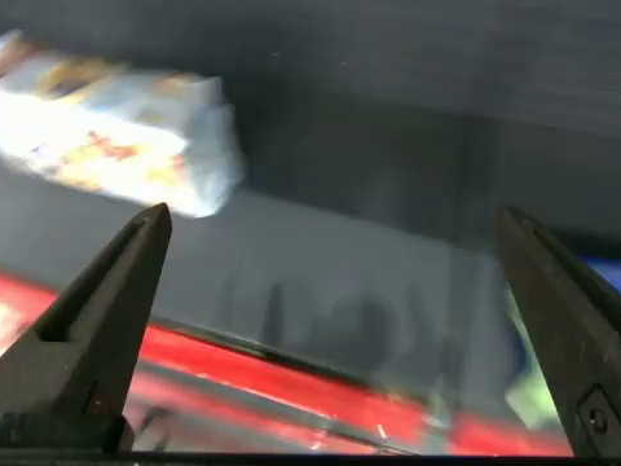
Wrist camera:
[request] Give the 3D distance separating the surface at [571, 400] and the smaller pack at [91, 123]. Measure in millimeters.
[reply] 315 mm
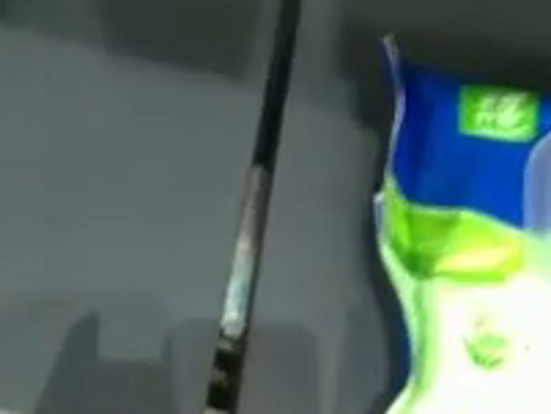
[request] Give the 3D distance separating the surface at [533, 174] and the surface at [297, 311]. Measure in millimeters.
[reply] 78 mm
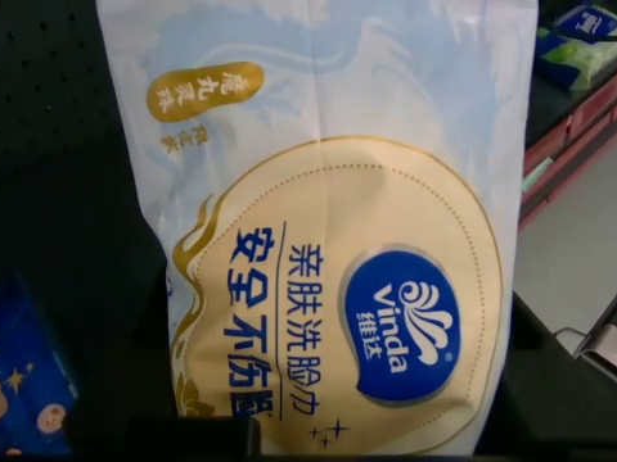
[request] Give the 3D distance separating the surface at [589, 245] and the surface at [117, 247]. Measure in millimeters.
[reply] 1734 mm
